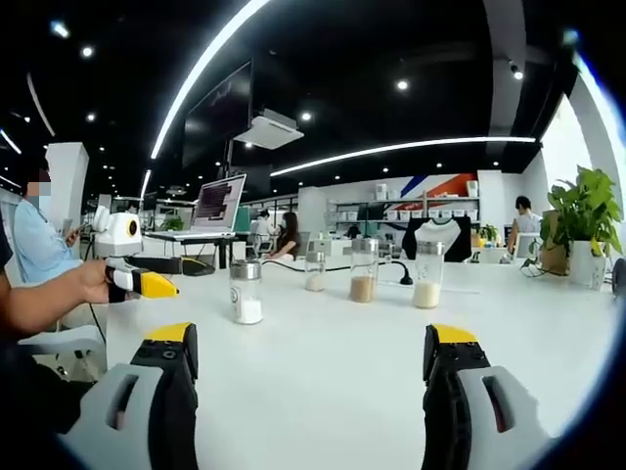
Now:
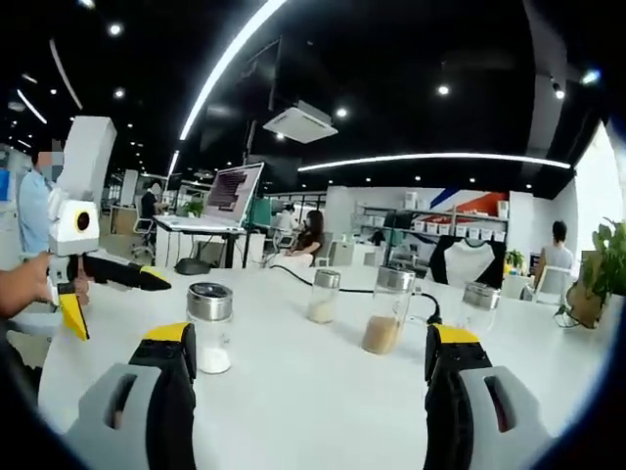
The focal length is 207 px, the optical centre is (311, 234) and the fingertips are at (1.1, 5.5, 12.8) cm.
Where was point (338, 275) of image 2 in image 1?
[324, 252]
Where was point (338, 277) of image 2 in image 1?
[323, 256]
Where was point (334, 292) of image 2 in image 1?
[322, 268]
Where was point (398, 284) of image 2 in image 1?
[367, 247]
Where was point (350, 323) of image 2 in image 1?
[338, 288]
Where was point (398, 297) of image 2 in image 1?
[369, 258]
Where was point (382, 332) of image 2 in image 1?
[363, 285]
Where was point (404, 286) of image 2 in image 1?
[372, 248]
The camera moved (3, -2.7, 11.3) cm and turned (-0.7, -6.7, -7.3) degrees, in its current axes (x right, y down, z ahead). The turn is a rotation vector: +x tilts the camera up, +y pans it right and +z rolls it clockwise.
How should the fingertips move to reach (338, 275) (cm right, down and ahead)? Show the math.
Same point in image 1: (324, 252)
Lens distortion: too large to triangulate
Estimated depth ≈ 33.7 cm
Right of the camera ≈ 4.5 cm
Down from the camera ≈ 6.9 cm
From the fingertips = (right, down, depth) - fingertips = (4.5, 6.9, 33.7) - (1.1, 5.5, 12.8) = (3.4, 1.4, 20.9) cm
Is that point where the fingertips would close? no
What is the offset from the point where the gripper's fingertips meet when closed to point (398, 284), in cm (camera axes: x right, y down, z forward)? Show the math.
Same point in image 1: (367, 247)
Lens distortion: too large to triangulate
Estimated depth ≈ 24.2 cm
Right of the camera ≈ 11.2 cm
Down from the camera ≈ 6.4 cm
From the fingertips = (right, down, depth) - fingertips = (11.2, 6.4, 24.2) - (1.1, 5.5, 12.8) = (10.1, 0.9, 11.4) cm
Is that point where the fingertips would close? no
